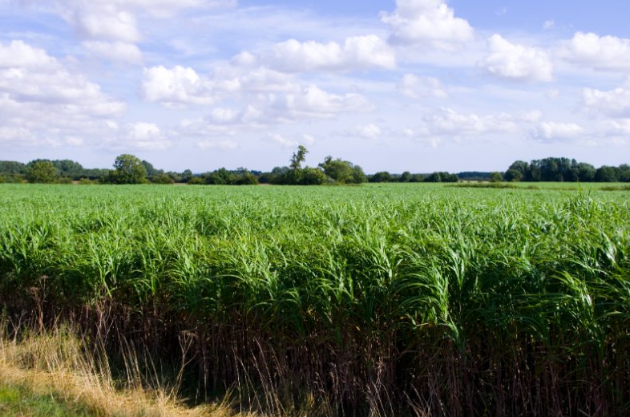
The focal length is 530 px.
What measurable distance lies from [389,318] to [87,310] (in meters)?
4.43

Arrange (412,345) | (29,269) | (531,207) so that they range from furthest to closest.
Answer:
(531,207) > (29,269) > (412,345)

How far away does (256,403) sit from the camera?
19.2 feet

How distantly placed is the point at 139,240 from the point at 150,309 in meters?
2.35

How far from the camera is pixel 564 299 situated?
4.50 meters

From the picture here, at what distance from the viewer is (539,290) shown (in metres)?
4.99

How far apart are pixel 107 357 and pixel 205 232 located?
482cm

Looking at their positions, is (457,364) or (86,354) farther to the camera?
(86,354)

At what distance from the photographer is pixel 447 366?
5.00 meters

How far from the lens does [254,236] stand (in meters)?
8.68

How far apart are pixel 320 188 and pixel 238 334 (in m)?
51.3

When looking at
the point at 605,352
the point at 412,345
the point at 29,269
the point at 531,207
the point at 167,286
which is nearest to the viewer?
the point at 605,352

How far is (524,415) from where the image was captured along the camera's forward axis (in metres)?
4.92

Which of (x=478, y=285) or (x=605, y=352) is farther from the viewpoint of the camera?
(x=478, y=285)

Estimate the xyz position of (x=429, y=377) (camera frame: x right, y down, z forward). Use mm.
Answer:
(1107, 1637, 5149)

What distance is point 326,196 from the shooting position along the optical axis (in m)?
27.3

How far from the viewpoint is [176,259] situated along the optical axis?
754cm

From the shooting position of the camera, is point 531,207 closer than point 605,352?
No

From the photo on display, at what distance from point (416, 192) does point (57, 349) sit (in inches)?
1257

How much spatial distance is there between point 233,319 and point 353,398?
178cm

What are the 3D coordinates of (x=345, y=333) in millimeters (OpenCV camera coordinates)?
(318, 1324, 5627)

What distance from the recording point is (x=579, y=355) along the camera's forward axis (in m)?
4.55

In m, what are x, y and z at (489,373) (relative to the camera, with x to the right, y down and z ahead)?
(1.67, 1.58, 5.09)
